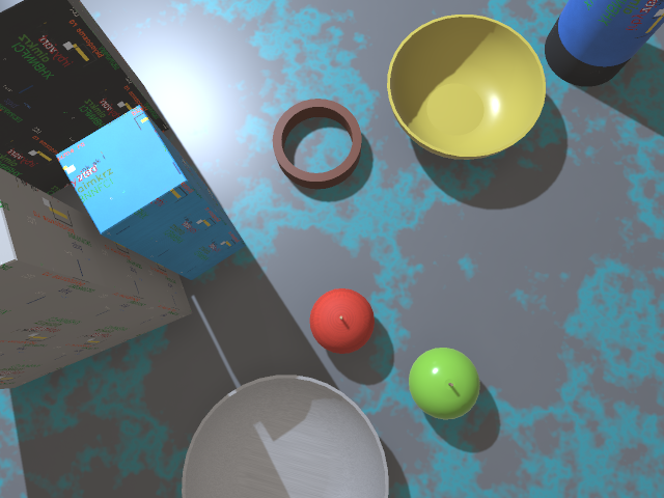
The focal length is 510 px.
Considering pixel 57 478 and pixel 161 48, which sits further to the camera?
pixel 161 48

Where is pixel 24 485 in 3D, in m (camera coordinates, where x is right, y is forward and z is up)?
(-0.303, 0.506, -0.233)

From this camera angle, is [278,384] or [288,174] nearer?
[278,384]

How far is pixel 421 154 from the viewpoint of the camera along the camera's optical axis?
1.850ft

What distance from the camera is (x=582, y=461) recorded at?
49.1 centimetres

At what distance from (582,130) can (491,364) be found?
27.6cm

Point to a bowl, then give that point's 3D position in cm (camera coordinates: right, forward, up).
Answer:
(466,86), at (15.0, 57.5, 18.2)

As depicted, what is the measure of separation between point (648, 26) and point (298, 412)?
1.604ft

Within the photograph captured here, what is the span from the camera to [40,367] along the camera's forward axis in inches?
19.30

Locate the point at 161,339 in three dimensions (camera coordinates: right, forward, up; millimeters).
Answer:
(-177, 531, -94)

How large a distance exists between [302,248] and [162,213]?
198mm

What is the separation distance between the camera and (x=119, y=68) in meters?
0.461

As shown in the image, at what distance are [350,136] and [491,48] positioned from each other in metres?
0.178

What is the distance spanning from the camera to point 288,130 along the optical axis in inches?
22.42

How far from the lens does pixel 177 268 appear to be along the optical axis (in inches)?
19.20

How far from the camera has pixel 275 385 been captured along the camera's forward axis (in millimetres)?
488

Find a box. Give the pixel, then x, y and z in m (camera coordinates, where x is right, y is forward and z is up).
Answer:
(149, 196), at (-0.125, 0.351, 0.036)

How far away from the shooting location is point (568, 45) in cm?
53.4

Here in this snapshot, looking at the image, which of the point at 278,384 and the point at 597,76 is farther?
the point at 597,76
